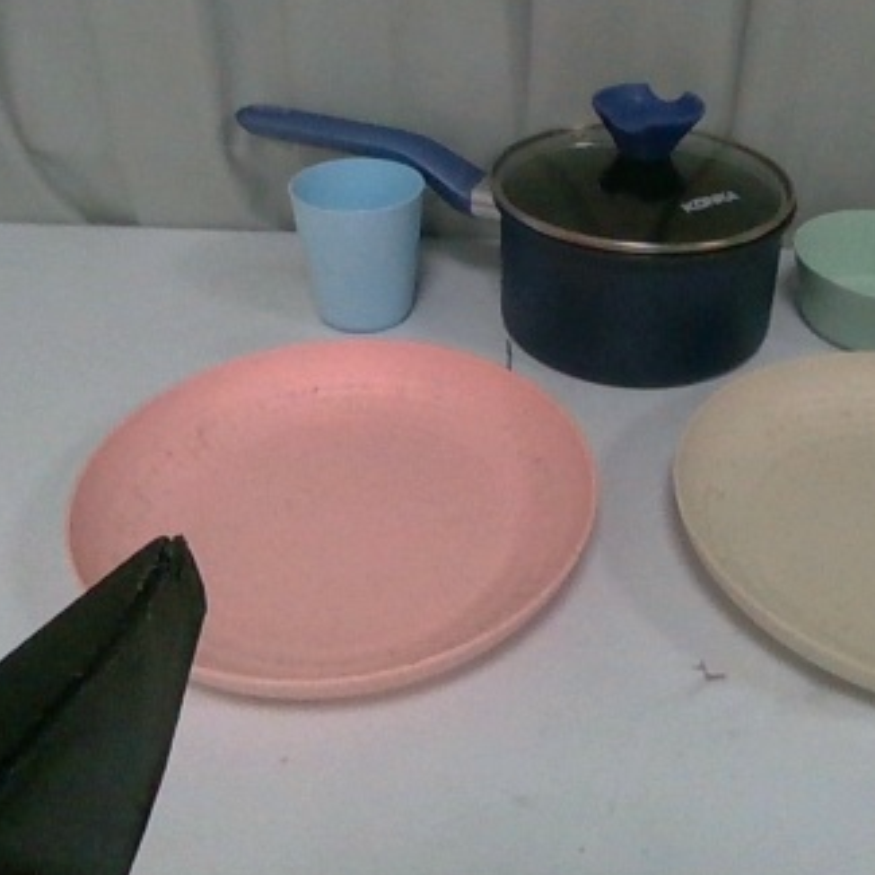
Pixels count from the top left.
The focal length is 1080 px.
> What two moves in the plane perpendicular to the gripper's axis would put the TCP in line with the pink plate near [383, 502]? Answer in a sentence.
Move the gripper 7.0 cm left and 25.1 cm down.
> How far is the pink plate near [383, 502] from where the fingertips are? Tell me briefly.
40.6 cm away.
